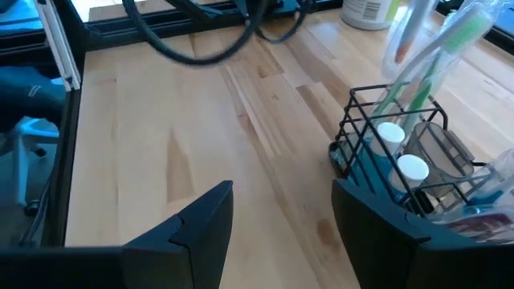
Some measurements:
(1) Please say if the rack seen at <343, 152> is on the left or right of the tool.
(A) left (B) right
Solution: (B)
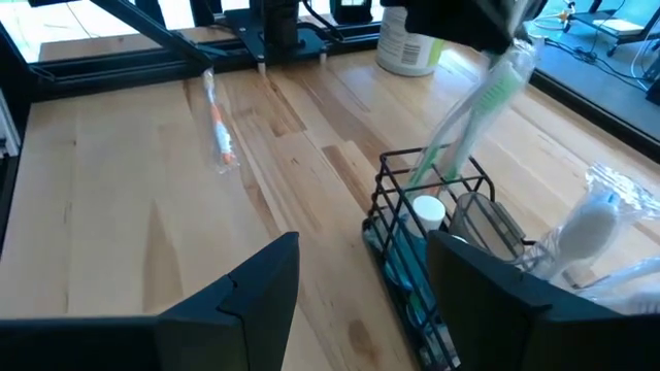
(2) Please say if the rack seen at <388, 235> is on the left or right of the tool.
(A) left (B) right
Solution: (B)
